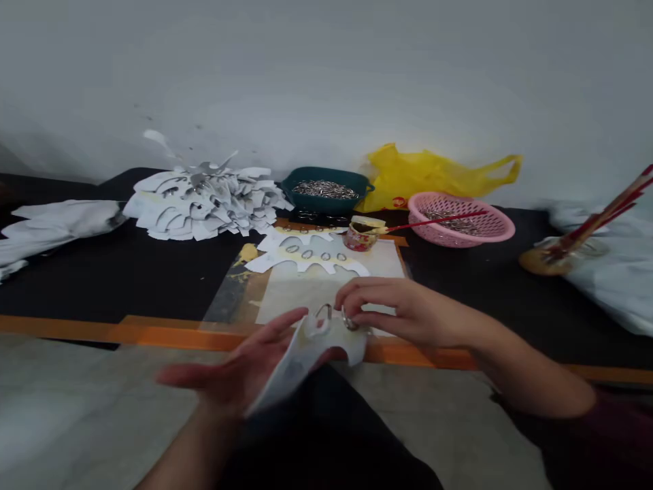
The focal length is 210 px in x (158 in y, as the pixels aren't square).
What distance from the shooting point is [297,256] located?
43.3 centimetres

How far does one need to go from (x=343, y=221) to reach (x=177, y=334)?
1.485ft

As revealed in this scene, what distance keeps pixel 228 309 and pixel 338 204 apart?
0.389 meters

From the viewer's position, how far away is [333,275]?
16.01 inches

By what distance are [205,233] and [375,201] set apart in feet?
1.423

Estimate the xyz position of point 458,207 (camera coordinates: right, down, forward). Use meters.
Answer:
(0.369, -0.141, 0.622)

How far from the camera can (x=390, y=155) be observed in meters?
0.538

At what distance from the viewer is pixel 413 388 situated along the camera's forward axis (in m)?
0.962

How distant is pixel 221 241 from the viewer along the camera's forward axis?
4.149 feet

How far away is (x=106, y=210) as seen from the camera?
0.389 m

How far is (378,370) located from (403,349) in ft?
2.943

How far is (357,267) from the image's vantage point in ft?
1.415

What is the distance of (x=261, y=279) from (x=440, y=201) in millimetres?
558

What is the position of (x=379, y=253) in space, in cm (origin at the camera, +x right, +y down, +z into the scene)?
(11.7, 2.6, 48.1)

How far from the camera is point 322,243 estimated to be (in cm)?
47.6

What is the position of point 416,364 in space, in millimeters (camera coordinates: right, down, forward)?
(127, 224, 312)

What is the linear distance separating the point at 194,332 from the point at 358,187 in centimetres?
58.6

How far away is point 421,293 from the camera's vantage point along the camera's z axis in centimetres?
18.6

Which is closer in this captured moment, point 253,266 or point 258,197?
point 253,266
